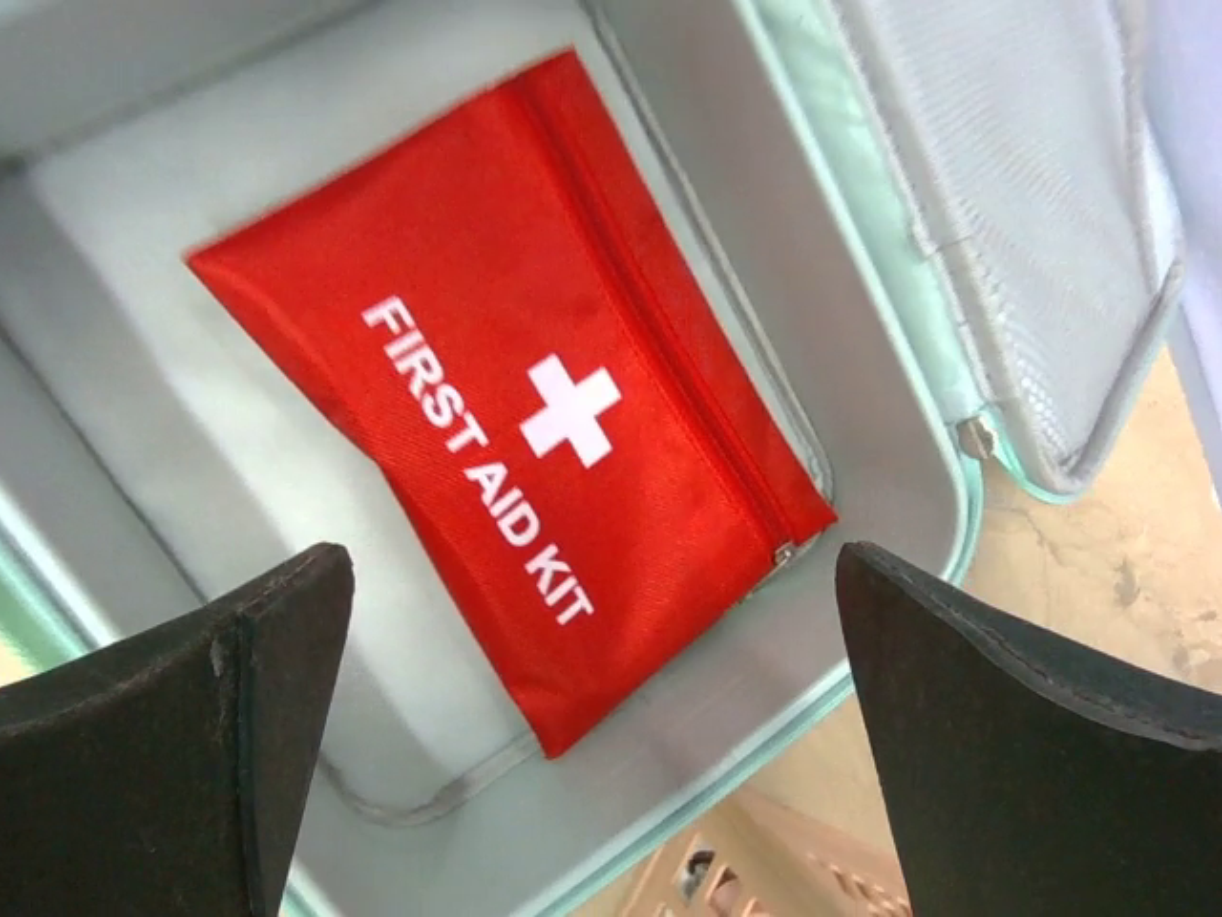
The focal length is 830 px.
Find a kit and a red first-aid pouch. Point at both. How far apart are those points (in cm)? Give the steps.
Kit: at (678, 266), depth ≈ 28.3 cm
Red first-aid pouch: at (464, 295), depth ≈ 25.8 cm
Offset across the image ≈ 7.0 cm
Depth offset = 28.3 - 25.8 = 2.5 cm
Total distance = √(offset across the image² + depth offset²) = √(7.0² + 2.5²) = 7.4 cm
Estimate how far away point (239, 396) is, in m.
0.254
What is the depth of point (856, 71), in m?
0.226
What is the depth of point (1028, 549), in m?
0.370
